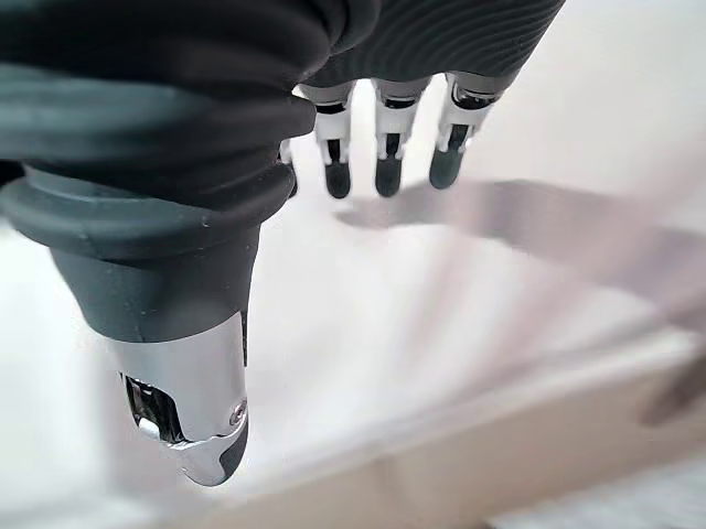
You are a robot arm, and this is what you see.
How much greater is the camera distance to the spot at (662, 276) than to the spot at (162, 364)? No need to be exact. ~6 inches
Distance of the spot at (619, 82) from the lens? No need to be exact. ~7 inches
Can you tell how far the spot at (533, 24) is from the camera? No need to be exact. ~3 inches
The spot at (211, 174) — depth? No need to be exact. ~2 inches
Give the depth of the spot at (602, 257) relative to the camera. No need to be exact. ~8 inches
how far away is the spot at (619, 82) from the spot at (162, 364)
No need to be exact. ~10 inches
